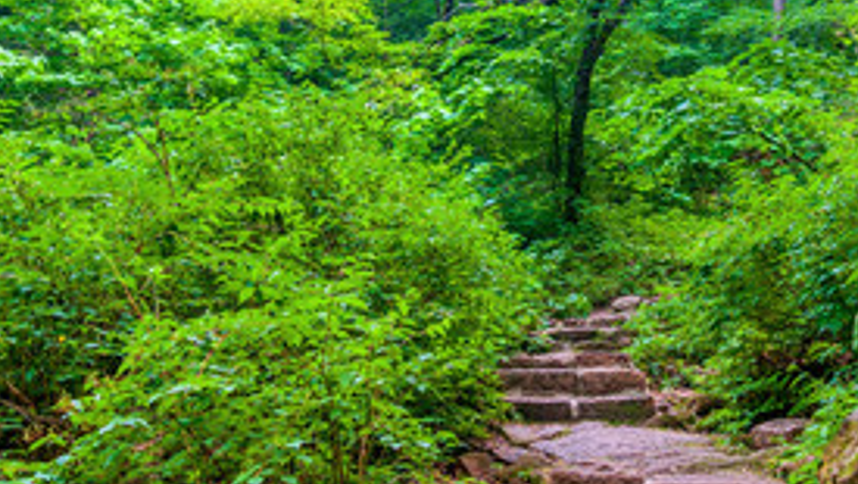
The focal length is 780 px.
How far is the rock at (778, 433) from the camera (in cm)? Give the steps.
Opposite edges: (748, 435), (808, 424)
Actual size ≈ 31.9 cm
Size in pixels = √((808 - 748)² + (435 - 424)²) = 61 px
Distance = focal length × actual size / size in pixels = 780 × 31.9 / 61 = 407.9 cm
